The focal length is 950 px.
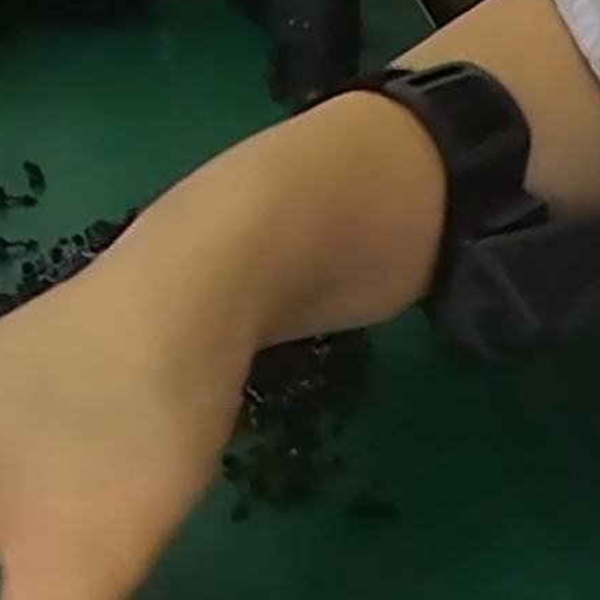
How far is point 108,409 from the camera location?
0.180m

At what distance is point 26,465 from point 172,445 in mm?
26

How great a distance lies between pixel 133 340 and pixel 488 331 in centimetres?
9.7

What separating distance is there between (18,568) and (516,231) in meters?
0.149

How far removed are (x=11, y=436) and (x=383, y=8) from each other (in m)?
0.853

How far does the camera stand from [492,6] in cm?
31.2

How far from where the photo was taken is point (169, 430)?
0.606 ft

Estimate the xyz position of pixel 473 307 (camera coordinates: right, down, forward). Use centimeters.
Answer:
(4.4, 0.2, 24.0)

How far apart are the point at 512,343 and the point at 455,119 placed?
63 mm

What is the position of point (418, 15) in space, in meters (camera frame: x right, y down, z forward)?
(0.122, -0.291, 0.975)

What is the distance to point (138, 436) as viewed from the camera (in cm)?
18.2

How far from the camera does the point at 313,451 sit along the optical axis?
30.1 cm

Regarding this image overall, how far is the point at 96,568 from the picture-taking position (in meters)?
0.180

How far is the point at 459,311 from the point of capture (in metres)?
0.242

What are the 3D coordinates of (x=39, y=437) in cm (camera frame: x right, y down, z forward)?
(-4.6, 2.5, 17.5)

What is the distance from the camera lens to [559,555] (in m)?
0.281

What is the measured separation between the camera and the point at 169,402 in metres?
0.185
